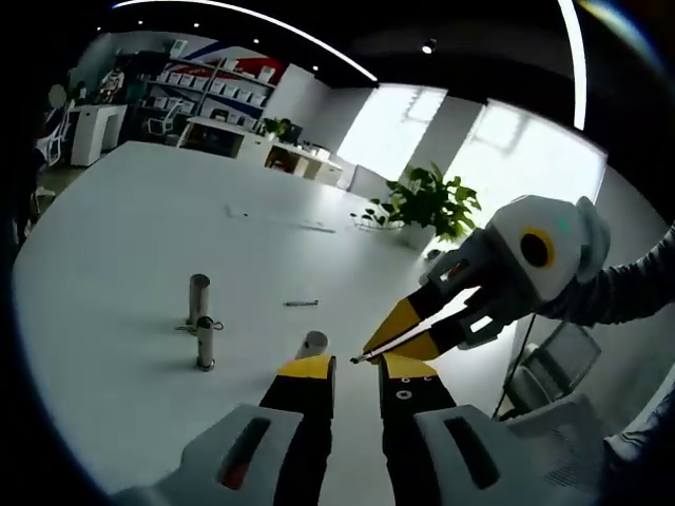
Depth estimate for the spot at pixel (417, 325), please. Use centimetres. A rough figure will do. ~15 centimetres
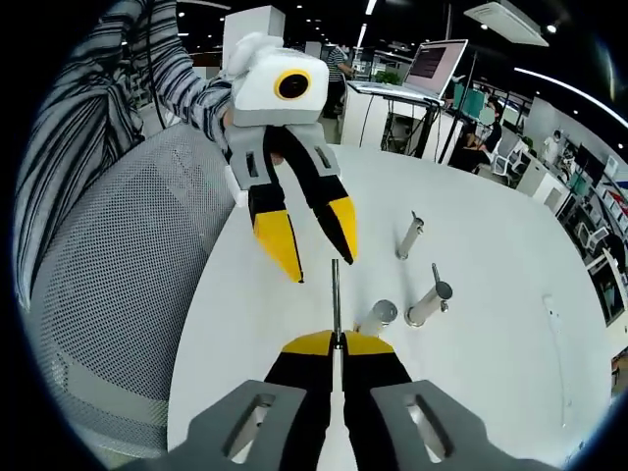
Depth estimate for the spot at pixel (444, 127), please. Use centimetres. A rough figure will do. ~153 centimetres
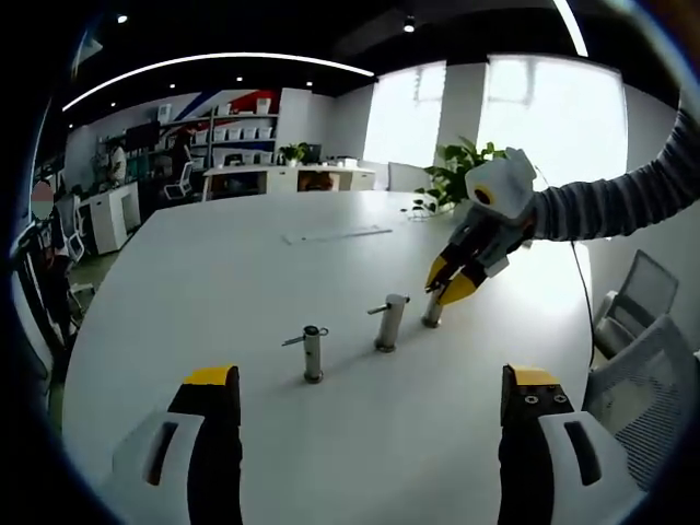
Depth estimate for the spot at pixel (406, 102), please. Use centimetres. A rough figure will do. ~318 centimetres
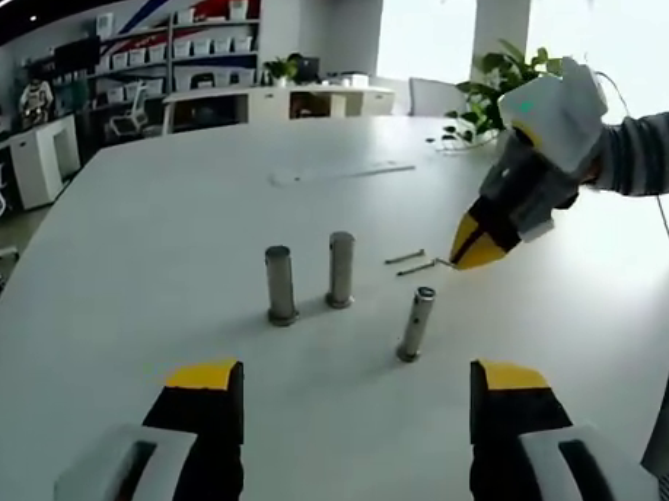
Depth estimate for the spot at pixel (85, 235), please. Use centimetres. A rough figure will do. ~33 centimetres
